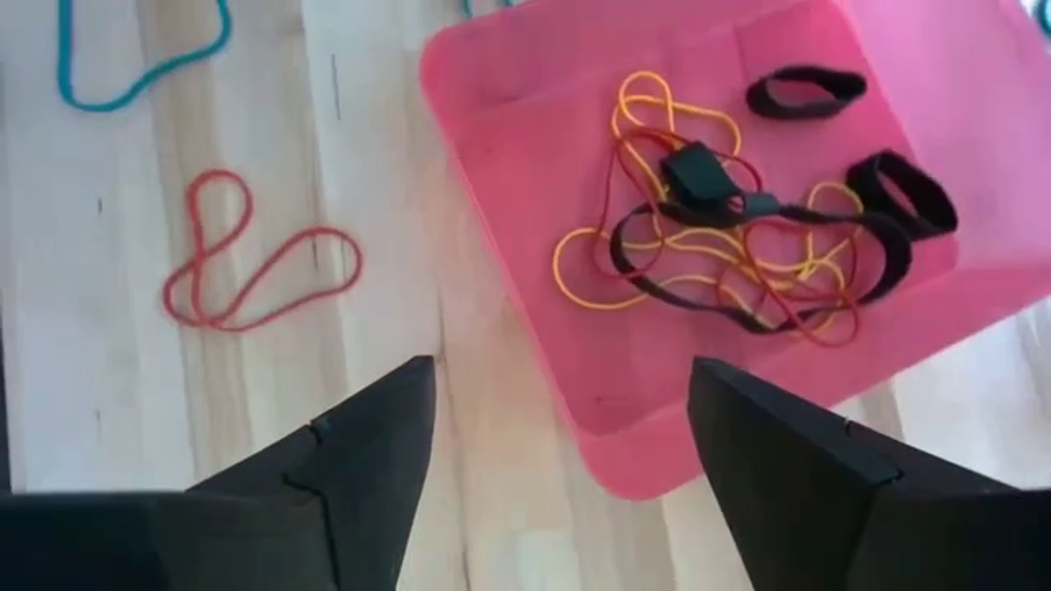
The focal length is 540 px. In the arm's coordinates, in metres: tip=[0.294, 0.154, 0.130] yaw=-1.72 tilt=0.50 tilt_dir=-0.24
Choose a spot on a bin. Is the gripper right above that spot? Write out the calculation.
Bin: at (542, 353)
Spot straight below the gripper: (530, 376)
Offset right in the image ≈ 0.005 m
Offset up in the image ≈ 0.011 m
Image right, in the arm's axes = (cos(yaw), sin(yaw)) = (cos(-1.72), sin(-1.72)) = (-0.149, -0.989)
Image up, in the arm's axes = (-sin(yaw), cos(yaw)) = (0.989, -0.149)
Move = offset right × image right + offset up × image up = 0.005 × (-0.149, -0.989) + 0.011 × (0.989, -0.149) = (0.010, -0.007) m
Goal = tip + move = (0.294, 0.154) + (0.010, -0.007) = (0.304, 0.147) m
Distance to move = √(0.010² + (-0.007)²) = 0.012 m
Lined up (within 0.02 m)? 0.012 < 0.02, so yes
